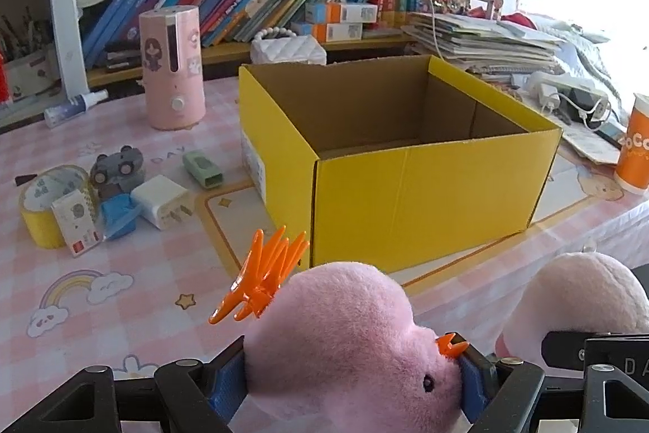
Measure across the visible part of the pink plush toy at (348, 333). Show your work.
Real span ≈ 4.7 cm
Edge pixels: (314, 413), (377, 270)
Span in the image = √((377 - 314)² + (413 - 270)²) = 156 px
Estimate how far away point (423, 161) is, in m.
0.281
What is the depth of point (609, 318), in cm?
17.4
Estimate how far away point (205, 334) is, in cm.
28.3
